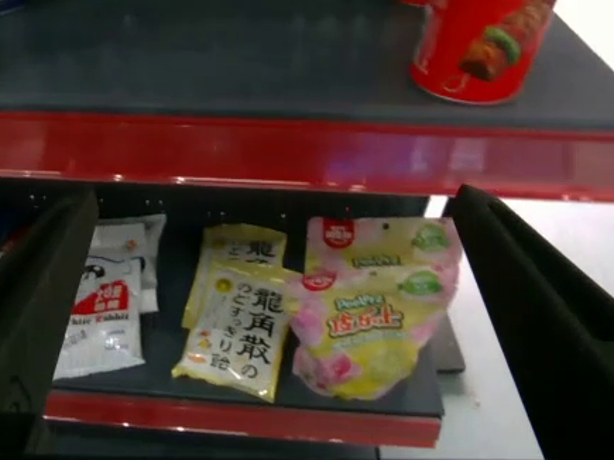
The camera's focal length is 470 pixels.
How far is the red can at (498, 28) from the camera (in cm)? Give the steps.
True span ≈ 5.8 cm
Endpoints: (428, 11), (540, 39)
Span in pixels = √((540 - 428)² + (39 - 11)²) = 115 px
Depth = focal length · true span / span in pixels = 470 · 5.8 / 115 = 23.7 cm
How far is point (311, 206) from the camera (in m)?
0.73
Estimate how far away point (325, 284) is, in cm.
47.5
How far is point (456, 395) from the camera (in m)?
1.08
